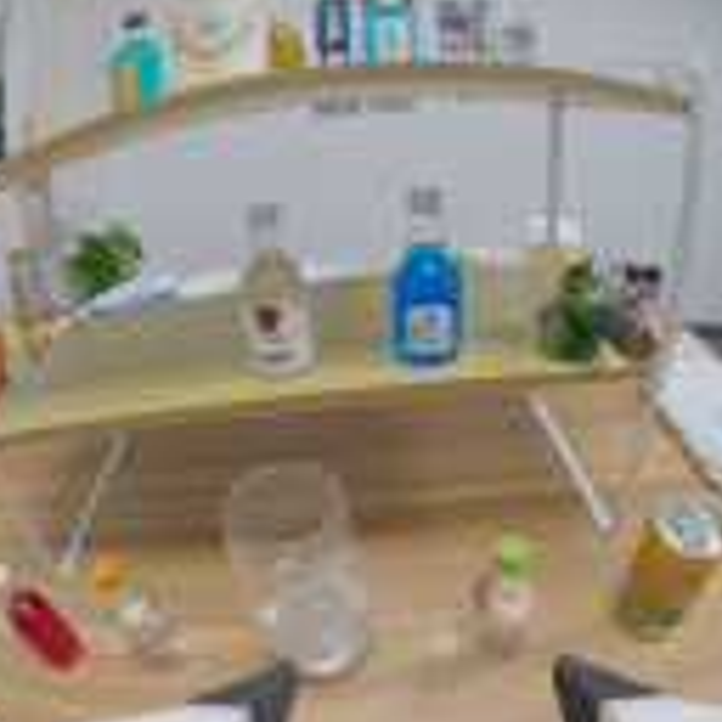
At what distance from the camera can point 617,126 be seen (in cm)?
181.5

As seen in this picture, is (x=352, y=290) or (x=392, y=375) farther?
(x=352, y=290)

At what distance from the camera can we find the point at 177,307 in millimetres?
429

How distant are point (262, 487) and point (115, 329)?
24.4cm

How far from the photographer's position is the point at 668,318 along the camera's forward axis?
250 mm

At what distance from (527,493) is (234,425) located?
1.050 feet

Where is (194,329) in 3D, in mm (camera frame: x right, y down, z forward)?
(-131, -27, 374)

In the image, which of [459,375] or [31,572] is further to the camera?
[31,572]

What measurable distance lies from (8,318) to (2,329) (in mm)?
24

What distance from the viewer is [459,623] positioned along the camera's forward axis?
0.963 feet

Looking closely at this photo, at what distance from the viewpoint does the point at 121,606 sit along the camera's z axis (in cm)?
24.6

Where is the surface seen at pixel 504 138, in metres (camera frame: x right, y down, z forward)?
(0.570, -0.959, 1.864)

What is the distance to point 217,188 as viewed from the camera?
6.313 ft

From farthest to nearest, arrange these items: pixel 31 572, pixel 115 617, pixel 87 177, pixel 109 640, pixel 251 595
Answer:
pixel 87 177 > pixel 31 572 > pixel 109 640 > pixel 115 617 > pixel 251 595

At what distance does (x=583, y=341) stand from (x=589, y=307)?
0.024m

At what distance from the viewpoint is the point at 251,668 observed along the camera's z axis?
0.904 feet

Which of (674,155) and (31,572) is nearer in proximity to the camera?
(31,572)

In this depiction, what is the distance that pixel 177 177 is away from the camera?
1883 millimetres

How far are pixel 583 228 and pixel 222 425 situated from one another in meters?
2.027

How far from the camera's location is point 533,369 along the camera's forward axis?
0.892 ft

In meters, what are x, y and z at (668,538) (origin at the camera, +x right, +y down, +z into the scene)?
(0.171, 0.095, 0.223)

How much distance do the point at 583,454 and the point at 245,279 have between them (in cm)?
35.5

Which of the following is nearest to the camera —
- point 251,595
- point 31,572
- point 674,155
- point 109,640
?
point 251,595
